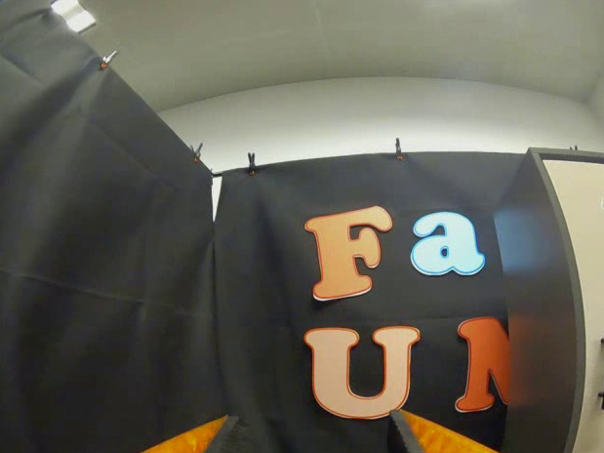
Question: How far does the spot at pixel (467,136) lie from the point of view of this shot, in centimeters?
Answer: 170.5 cm

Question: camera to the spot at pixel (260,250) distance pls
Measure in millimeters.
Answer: 1062 mm

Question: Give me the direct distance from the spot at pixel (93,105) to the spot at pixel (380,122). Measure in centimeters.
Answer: 165.9 cm

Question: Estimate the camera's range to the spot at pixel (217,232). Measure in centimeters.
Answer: 108.8 cm

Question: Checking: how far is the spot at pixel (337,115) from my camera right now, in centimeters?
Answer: 193.6 cm

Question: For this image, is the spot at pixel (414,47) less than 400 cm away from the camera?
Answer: yep

